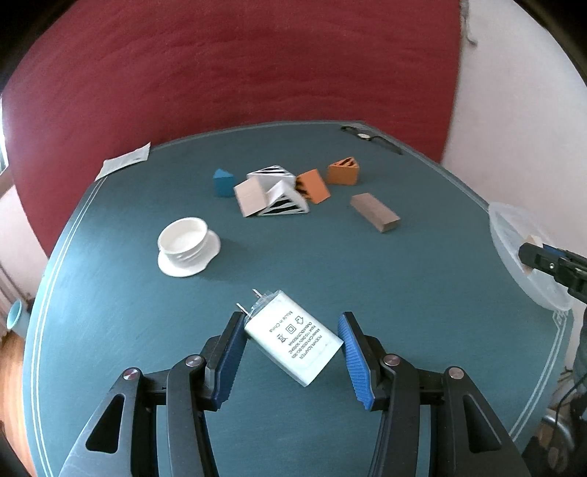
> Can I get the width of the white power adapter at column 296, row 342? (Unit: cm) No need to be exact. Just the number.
3
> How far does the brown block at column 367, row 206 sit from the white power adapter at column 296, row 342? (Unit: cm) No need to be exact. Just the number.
19
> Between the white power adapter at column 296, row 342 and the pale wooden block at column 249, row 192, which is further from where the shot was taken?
pale wooden block
